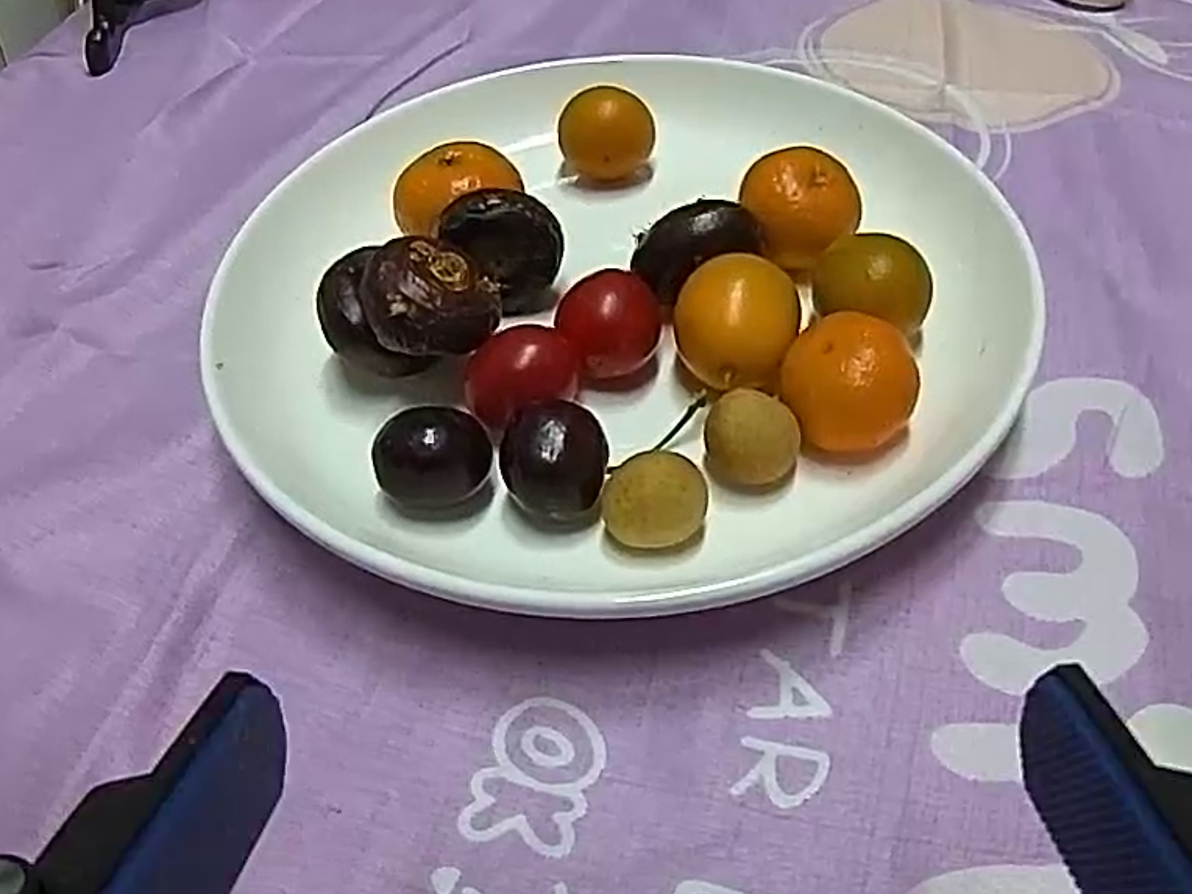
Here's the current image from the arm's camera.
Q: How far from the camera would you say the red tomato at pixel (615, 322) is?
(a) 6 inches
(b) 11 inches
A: (b)
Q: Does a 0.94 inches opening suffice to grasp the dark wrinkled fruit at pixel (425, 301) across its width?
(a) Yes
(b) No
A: (b)
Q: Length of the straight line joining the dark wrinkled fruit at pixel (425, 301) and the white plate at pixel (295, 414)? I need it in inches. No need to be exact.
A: 2 inches
